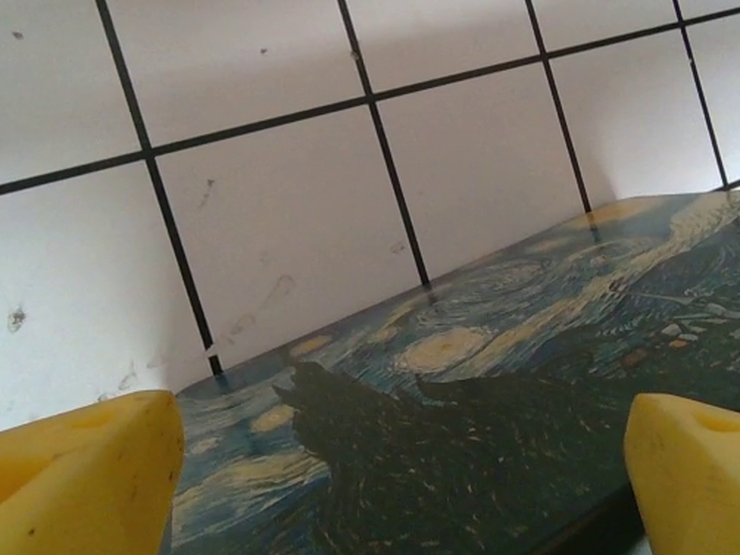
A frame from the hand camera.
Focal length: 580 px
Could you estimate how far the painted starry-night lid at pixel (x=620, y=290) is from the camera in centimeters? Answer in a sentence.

From the viewpoint of this photo, the painted starry-night lid at pixel (x=620, y=290) is 19.0 centimetres away.

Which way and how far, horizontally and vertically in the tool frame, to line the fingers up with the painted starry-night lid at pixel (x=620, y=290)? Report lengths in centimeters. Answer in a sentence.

The sideways and vertical offset from the gripper's axis to the painted starry-night lid at pixel (x=620, y=290) is 7.2 centimetres to the right and 3.6 centimetres down.

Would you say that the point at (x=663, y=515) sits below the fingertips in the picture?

Yes.

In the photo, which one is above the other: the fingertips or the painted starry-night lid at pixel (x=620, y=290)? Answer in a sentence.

In the photo, the painted starry-night lid at pixel (x=620, y=290) is above the fingertips.

